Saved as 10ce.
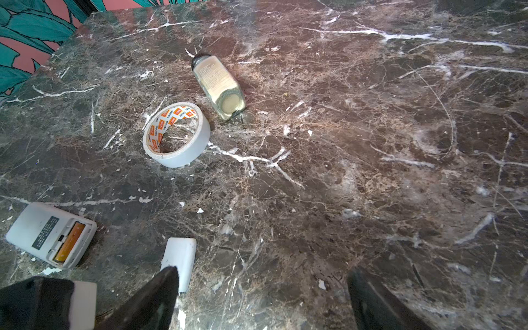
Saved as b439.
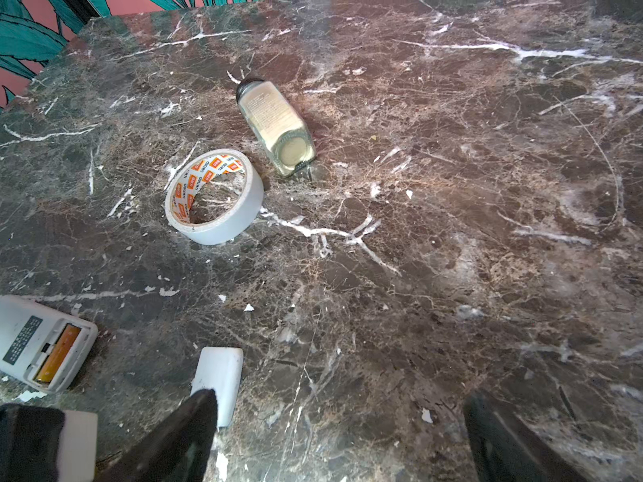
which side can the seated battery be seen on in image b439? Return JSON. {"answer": "left"}
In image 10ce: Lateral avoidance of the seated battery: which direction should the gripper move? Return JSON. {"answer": "right"}
